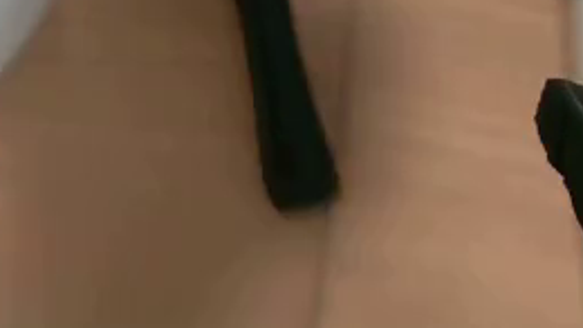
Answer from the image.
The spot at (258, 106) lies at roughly 22.1 cm from the camera.
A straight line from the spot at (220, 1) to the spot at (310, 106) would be 4.7 cm long.
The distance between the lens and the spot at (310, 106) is 21.7 cm.
